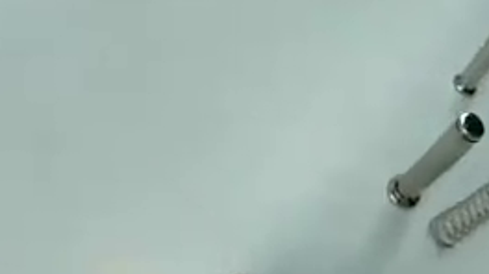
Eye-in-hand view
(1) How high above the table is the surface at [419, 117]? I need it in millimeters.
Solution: 0
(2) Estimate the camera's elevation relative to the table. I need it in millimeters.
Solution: 148
